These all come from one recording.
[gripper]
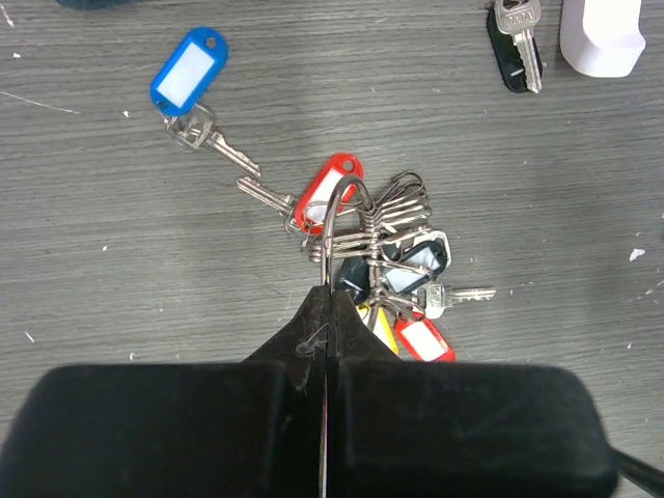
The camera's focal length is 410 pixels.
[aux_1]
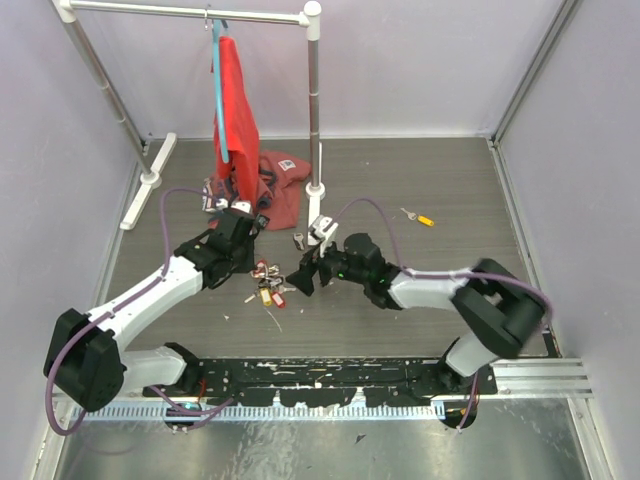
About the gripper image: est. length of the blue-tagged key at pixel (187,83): 1.9 inches.
